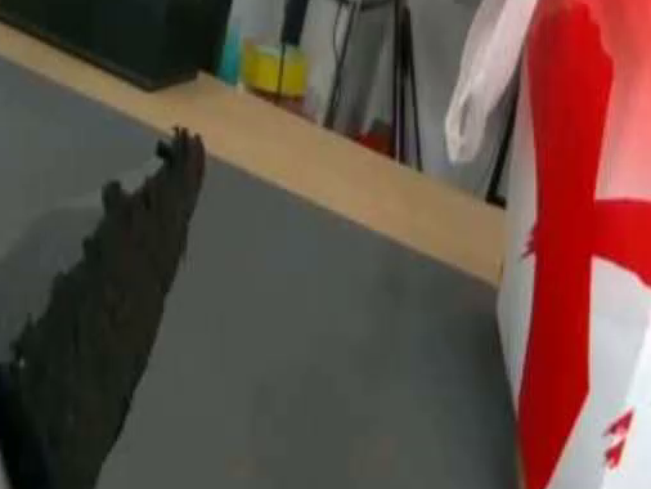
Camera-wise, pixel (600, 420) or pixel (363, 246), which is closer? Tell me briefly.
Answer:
pixel (600, 420)
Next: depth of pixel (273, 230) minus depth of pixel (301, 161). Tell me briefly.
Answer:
Looks like -16.3 centimeters.
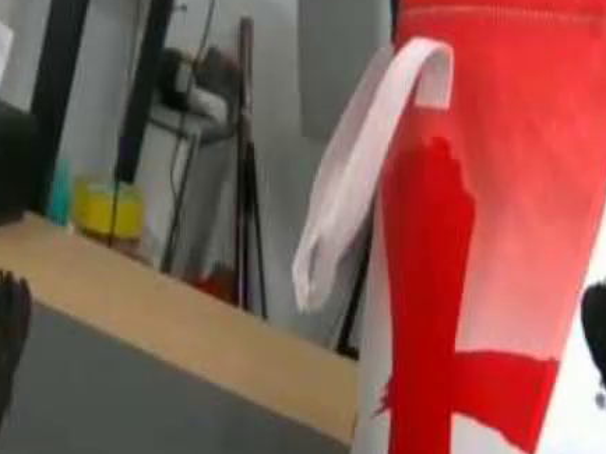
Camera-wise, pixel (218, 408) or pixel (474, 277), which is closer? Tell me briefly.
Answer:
pixel (474, 277)
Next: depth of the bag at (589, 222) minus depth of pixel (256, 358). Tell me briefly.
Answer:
Looks like -45.7 centimeters.
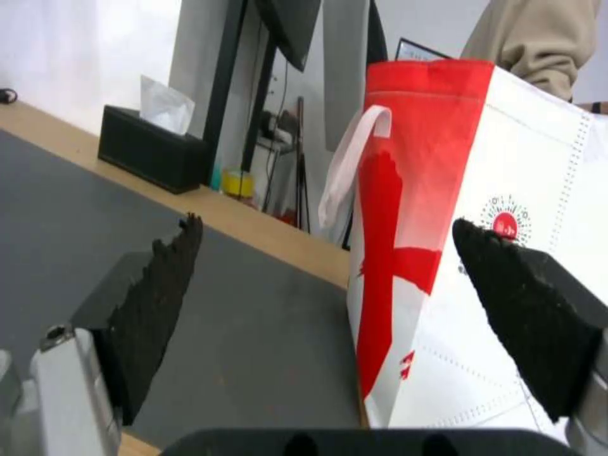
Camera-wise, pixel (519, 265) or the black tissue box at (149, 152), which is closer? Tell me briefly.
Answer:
pixel (519, 265)
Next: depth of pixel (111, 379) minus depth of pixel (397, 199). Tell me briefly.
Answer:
Looks like -23.3 centimeters.
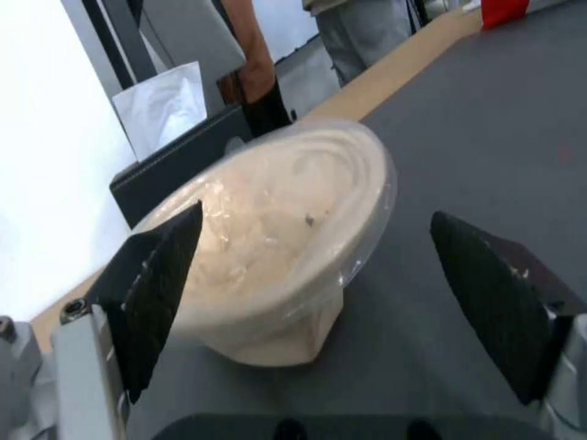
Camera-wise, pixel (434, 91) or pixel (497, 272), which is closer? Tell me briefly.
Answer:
pixel (497, 272)
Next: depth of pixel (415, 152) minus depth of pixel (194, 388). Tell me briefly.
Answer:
Looks like 11.4 centimeters.
